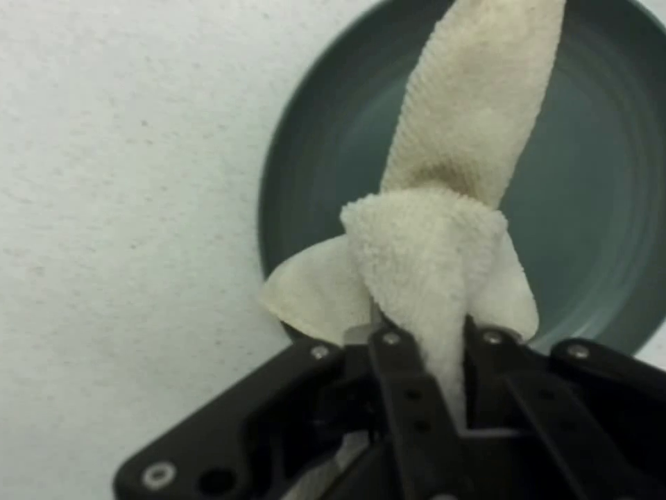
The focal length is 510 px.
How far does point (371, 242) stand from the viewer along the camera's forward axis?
14.4 centimetres

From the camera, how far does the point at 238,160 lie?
10.83 inches

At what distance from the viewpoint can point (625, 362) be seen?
0.388ft

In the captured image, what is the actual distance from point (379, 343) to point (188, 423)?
5.1 cm

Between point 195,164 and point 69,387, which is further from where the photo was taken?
point 69,387

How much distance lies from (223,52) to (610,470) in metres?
0.245

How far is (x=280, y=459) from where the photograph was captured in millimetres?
107

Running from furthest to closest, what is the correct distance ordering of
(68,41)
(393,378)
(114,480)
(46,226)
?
(46,226), (68,41), (393,378), (114,480)

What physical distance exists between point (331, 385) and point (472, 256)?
0.056 m

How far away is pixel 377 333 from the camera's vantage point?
132mm

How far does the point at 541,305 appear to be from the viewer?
31.9 cm

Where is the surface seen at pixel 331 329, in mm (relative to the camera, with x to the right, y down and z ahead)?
(0, 28, 177)

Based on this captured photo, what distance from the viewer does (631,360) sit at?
4.71 inches

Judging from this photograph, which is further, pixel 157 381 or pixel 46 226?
pixel 157 381

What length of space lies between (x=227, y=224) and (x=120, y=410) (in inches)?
5.38

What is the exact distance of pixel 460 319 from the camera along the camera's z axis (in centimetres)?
13.6

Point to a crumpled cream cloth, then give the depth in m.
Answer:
(479, 104), 0.149 m

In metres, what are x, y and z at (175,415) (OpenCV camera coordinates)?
(-0.099, 0.104, 0.316)
